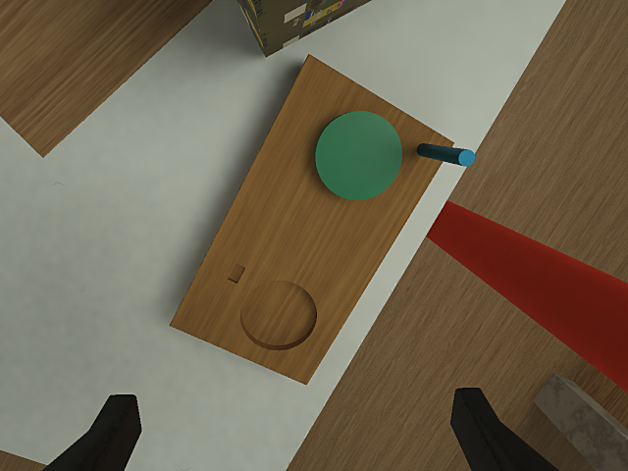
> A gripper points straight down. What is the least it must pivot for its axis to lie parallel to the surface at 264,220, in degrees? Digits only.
90
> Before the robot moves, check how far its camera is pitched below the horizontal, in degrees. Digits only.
74
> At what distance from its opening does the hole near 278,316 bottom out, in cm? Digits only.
0.6
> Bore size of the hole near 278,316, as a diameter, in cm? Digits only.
4.4
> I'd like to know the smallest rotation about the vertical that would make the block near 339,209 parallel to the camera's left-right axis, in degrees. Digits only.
61
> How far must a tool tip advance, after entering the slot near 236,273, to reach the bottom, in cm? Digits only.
0.3
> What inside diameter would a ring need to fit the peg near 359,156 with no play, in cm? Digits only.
4.5
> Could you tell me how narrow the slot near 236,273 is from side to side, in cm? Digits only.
0.6
